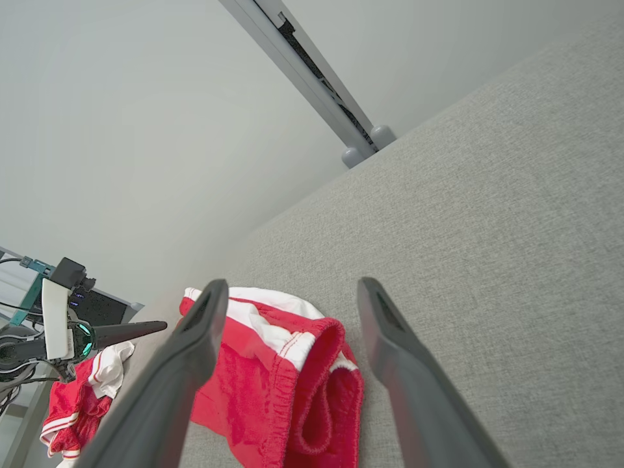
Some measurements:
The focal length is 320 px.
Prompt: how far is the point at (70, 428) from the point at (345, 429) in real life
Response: 51.6cm.

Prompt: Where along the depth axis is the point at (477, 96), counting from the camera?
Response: 34.0cm.

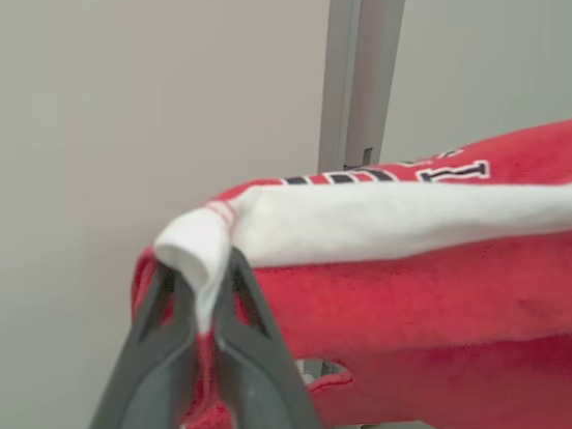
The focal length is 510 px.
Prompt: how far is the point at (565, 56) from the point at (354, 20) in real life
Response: 24.5cm.

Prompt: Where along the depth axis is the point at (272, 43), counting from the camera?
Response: 32.7cm.

